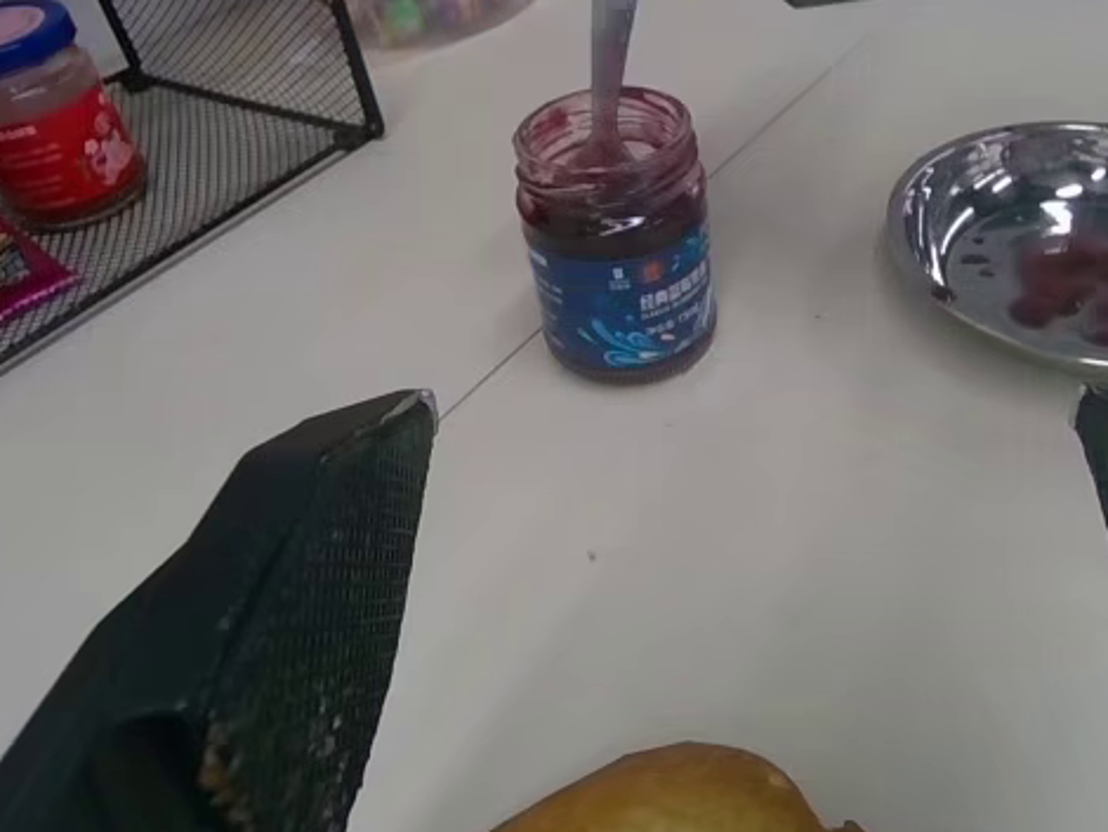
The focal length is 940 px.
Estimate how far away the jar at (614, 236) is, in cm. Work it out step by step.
Physical size ≈ 5.2 cm
Edges: (528, 245), (707, 228)
Size in pixels = √((707 - 528)² + (245 - 228)²) = 180 px
Depth = focal length · physical size / size in pixels = 940 · 5.2 / 180 = 27.2 cm
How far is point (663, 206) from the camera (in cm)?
26.1
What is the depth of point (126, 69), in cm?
51.5
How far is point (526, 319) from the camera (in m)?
0.332
